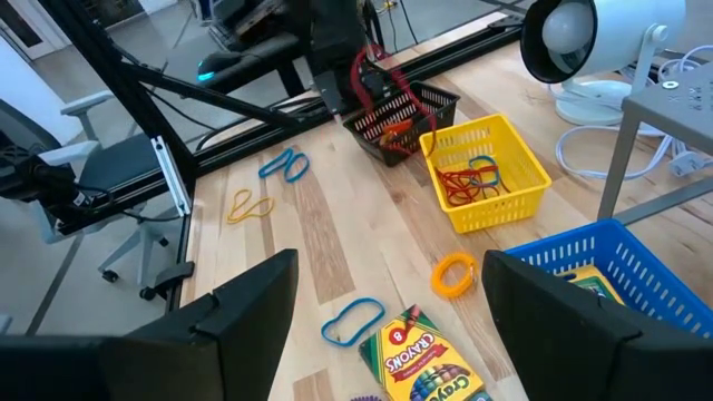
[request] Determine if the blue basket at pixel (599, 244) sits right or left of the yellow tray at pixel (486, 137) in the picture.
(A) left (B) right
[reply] B
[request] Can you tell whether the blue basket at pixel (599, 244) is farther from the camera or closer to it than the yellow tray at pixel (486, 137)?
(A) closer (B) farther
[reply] A
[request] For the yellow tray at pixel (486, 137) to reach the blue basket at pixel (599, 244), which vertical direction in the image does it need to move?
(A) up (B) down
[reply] B
